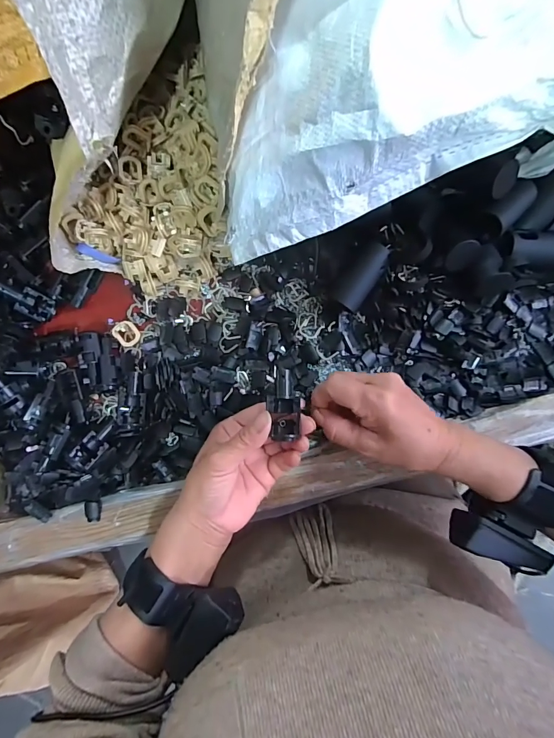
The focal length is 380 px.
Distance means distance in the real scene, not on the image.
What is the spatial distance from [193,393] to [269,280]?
0.135 metres

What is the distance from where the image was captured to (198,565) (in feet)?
0.952

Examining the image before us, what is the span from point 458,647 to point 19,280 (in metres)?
0.438

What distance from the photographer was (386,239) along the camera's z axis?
37.7 cm

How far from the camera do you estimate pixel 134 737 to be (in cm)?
26.2

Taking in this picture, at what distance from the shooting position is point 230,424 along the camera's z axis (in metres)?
0.309

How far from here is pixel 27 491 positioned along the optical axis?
1.118 feet

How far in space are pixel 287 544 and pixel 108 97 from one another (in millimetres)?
402

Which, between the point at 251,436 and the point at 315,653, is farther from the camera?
the point at 251,436

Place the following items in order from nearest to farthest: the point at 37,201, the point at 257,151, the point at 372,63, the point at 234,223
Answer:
the point at 372,63 → the point at 257,151 → the point at 234,223 → the point at 37,201

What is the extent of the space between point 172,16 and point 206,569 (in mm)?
427

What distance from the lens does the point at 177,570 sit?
0.283 metres

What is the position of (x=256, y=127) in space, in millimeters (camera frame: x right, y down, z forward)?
(-16, -187, 289)

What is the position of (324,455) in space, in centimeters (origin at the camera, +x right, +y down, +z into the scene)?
(4.4, 8.2, 36.4)

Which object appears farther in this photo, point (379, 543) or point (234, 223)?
point (379, 543)

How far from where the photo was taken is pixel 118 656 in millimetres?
271

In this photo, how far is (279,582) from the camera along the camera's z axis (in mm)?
361

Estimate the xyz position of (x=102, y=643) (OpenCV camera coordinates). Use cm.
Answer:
(-13.1, 20.4, 27.4)

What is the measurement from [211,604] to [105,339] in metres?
0.252

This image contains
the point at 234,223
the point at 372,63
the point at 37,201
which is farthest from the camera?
the point at 37,201

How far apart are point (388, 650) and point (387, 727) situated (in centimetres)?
3.3

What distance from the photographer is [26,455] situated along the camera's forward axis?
0.344 m

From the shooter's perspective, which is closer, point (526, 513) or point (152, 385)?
point (526, 513)
